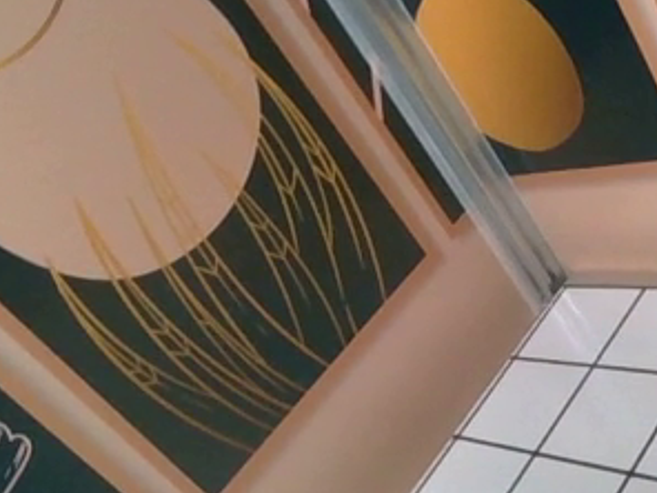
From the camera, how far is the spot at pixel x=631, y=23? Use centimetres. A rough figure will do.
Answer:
65
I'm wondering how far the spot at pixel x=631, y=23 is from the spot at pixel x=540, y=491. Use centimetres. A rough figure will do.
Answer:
37
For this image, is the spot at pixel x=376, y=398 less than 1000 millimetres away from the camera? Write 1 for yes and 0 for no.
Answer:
1
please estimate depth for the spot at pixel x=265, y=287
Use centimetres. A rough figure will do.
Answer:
77
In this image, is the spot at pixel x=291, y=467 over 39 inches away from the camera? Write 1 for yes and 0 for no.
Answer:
0
